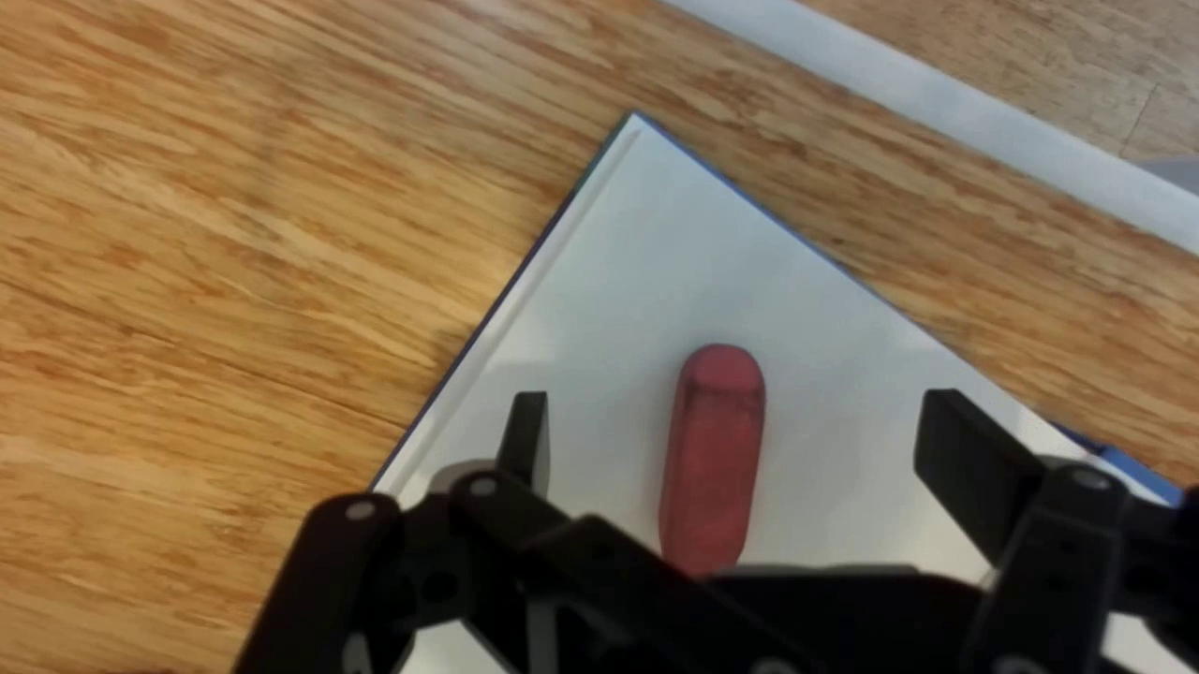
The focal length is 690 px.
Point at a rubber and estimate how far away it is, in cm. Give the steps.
Location: (715, 460)
Endpoints: (666, 454), (757, 467)
Apparent span = sqrt((757 - 666)^2 + (467 - 454)^2) = 92 px
Physical span: about 2.2 cm
Distance from the camera = focal length * physical span / apparent span = 690 * 2.2 / 92 = 16.5 cm
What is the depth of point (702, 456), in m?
0.164
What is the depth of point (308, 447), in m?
0.202
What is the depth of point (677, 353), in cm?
19.5
